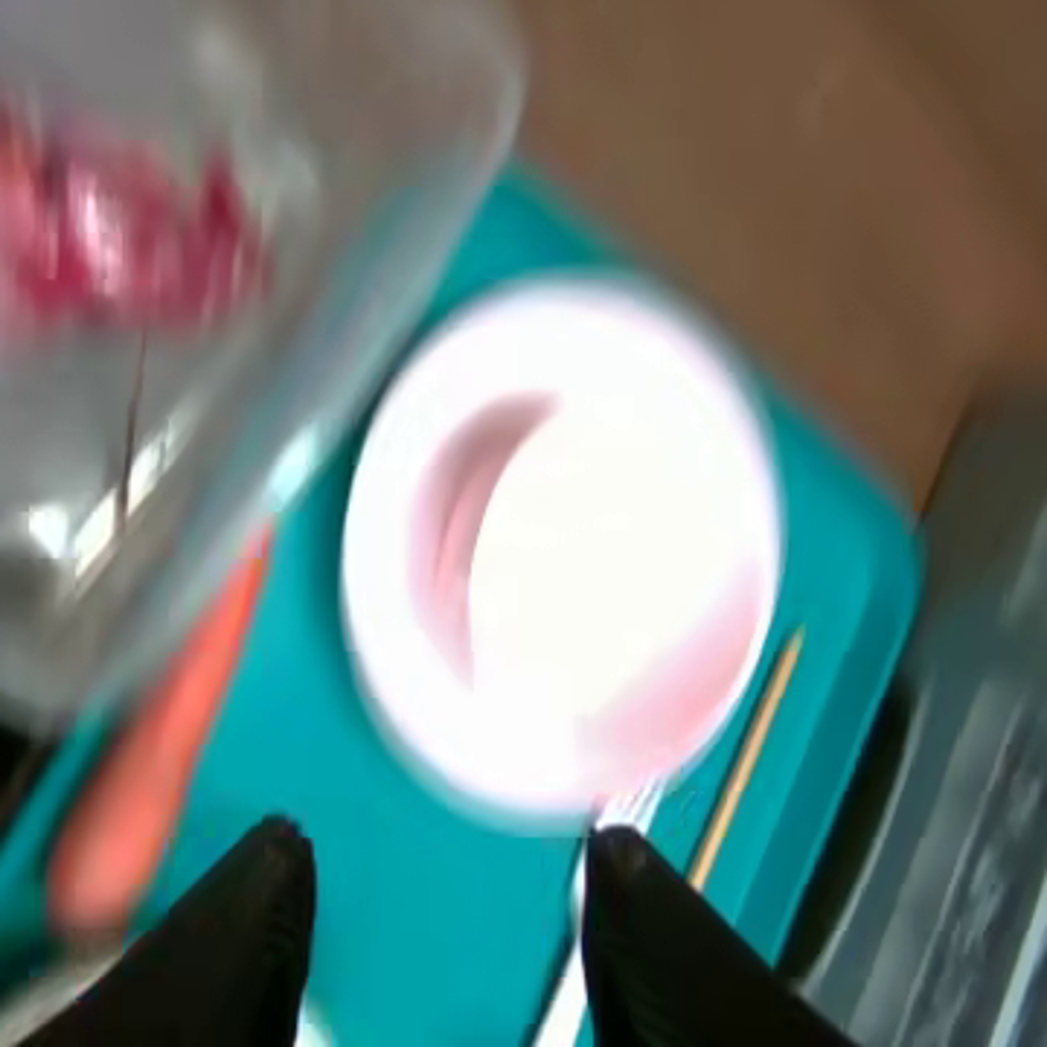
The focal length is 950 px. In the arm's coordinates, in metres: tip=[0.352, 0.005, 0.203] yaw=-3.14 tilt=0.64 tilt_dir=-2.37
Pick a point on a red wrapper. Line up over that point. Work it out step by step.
Red wrapper: at (15, 202)
Spot straight below the gripper: (131, 629)
Offset right in the image ≈ -0.028 m
Offset up in the image ≈ 0.111 m
Image right, in the arm's axes = (cos(yaw), sin(yaw)) = (cos(-3.14), sin(-3.14)) = (-1.000, -0.002)
Image up, in the arm's axes = (-sin(yaw), cos(yaw)) = (0.002, -1.000)
Move = offset right · image right + offset up · image up = -0.028 · (-1.000, -0.002) + 0.111 · (0.002, -1.000) = (0.028, -0.111) m
New position = tip + move = (0.352, 0.005) + (0.028, -0.111) = (0.380, -0.106) m
Length of the move = √(0.028² + (-0.111)²) = 0.114 m
Lined up already (within 0.02 m)? 0.114 ≥ 0.02, so no
